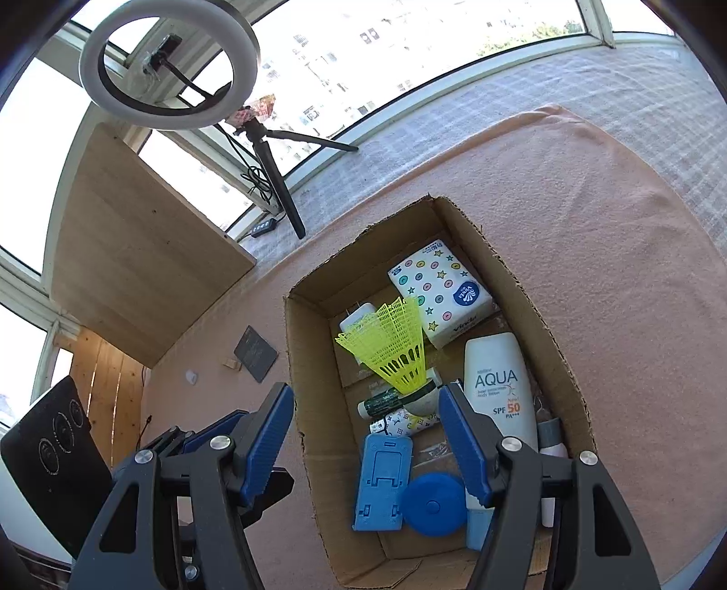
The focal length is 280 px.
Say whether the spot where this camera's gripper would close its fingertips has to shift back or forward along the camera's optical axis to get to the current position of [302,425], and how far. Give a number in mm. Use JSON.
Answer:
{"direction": "forward", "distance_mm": 62}

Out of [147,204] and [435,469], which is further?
[147,204]

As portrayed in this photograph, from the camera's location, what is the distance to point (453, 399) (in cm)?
9.9

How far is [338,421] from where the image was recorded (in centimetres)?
22.5

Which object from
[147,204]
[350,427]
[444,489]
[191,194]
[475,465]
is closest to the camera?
[475,465]

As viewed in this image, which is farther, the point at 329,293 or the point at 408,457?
the point at 329,293

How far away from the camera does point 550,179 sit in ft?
0.703

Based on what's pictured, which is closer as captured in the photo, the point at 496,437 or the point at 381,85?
the point at 496,437

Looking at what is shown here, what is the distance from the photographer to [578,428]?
0.354 ft

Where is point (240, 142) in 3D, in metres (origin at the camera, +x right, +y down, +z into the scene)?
(-0.222, -0.308, 0.395)

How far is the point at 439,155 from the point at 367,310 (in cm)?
22.8

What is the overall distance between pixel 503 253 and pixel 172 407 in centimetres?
64.6

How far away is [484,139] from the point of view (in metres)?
0.280

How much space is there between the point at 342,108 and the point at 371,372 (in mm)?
468

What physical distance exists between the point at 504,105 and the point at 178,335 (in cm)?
79.7

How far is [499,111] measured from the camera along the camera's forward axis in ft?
0.955

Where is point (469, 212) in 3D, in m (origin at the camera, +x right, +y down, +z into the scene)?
(0.106, -0.104, 0.257)

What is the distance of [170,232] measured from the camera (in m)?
0.381

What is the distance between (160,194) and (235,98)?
20.9 cm

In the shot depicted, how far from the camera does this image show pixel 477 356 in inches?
6.84

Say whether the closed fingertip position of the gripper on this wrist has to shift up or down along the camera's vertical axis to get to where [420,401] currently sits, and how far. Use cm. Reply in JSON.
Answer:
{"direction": "down", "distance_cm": 2.0}

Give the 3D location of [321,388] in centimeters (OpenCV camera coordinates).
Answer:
(-3.6, 6.2, 23.1)

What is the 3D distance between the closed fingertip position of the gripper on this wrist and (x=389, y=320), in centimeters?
6.6

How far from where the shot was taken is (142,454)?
0.195 ft

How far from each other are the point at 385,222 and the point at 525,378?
0.157 meters

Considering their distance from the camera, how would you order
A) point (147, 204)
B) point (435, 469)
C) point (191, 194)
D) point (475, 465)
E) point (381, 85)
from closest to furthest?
point (475, 465) < point (435, 469) < point (147, 204) < point (381, 85) < point (191, 194)

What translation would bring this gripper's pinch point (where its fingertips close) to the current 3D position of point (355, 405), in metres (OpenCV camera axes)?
(-0.010, 0.044, 0.112)
